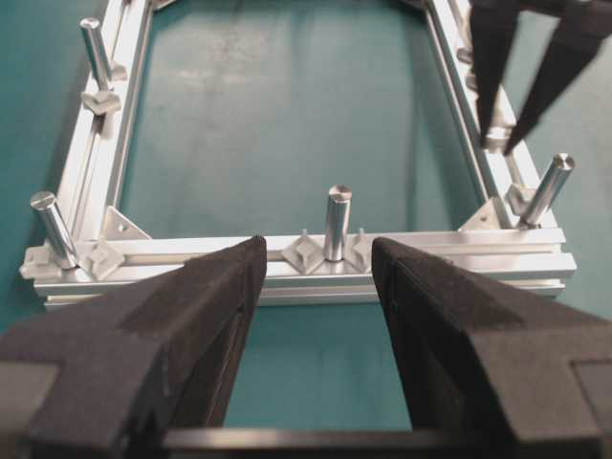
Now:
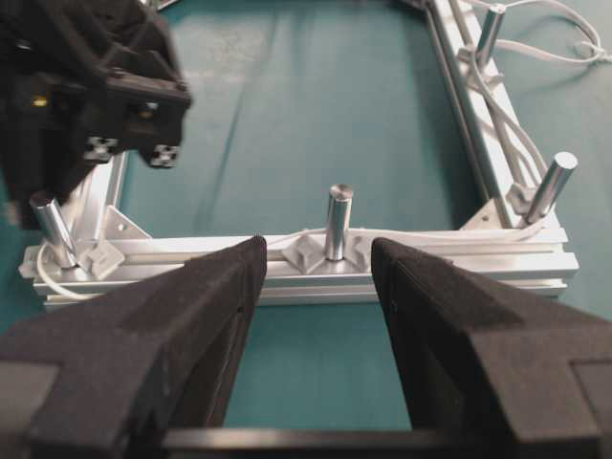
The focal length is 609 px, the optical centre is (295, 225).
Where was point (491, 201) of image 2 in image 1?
[490, 201]
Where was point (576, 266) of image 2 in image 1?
[574, 266]
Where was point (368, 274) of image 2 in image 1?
[367, 275]
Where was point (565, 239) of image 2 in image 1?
[563, 239]
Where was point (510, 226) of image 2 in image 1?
[509, 226]
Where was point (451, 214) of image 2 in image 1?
[450, 215]
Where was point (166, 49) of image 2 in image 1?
moved
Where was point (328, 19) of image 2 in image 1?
[327, 19]
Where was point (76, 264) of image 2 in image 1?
[77, 265]
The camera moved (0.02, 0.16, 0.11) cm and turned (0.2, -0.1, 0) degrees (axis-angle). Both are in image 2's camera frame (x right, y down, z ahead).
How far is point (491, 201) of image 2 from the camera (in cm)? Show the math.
In image 1: (490, 201)
Lens distortion: small
With the camera's turn undone = (490, 201) rotated by (-0.2, 0.1, 0) degrees = (491, 203)
Parallax in y = 203 − 201 = 2 px, too small to triangulate
Estimated depth ≈ 38.5 cm
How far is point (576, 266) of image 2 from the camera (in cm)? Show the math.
In image 1: (574, 266)
Lens distortion: small
With the camera's turn undone = (574, 266) rotated by (-0.2, 0.1, 0) degrees = (575, 268)
Parallax in y = 268 − 266 = 2 px, too small to triangulate
Estimated depth ≈ 34.2 cm
